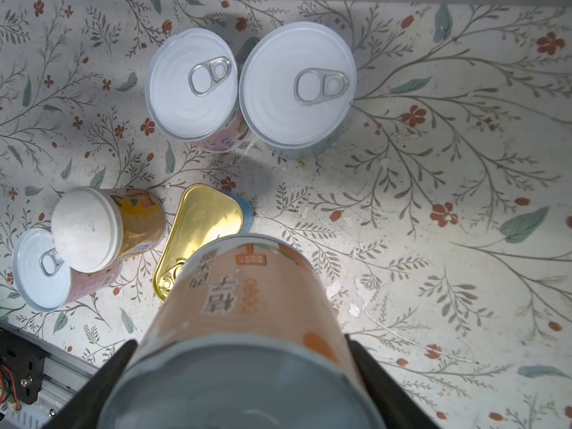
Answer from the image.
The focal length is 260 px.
Camera distance of the pull-tab can seen at (45, 271)? I need it in inches.
8.0 inches

Where along the depth axis is the peach-orange can seen at (247, 303), counting from the camera? I need it in inches.
2.7 inches

How far does the camera sit from the white-lidded orange can seen at (111, 227)? I need it in inches.
7.0 inches

